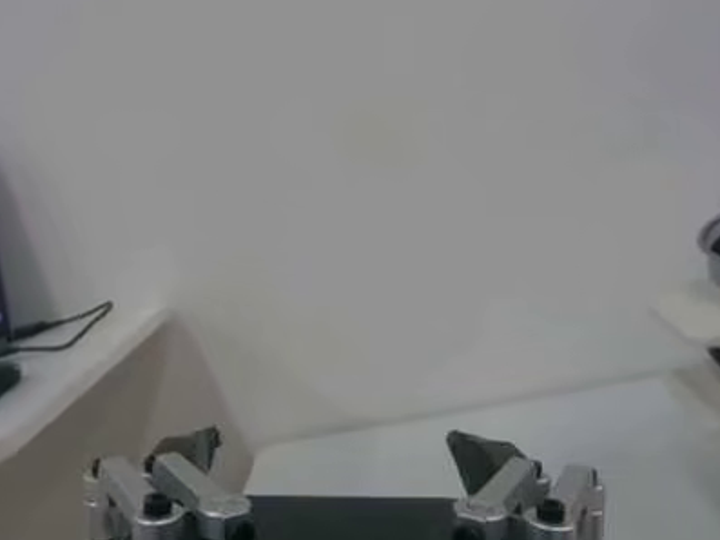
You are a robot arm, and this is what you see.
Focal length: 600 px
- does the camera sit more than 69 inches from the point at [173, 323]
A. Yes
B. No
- B.
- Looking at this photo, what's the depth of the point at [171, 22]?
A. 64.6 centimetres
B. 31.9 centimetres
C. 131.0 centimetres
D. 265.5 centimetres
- A.
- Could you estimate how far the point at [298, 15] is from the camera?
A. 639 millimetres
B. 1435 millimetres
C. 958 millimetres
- A.
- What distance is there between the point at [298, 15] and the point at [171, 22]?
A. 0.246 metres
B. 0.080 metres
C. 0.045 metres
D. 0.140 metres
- D.
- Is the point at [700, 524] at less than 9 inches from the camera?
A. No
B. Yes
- A.
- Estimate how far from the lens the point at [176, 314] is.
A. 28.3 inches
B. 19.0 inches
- A.
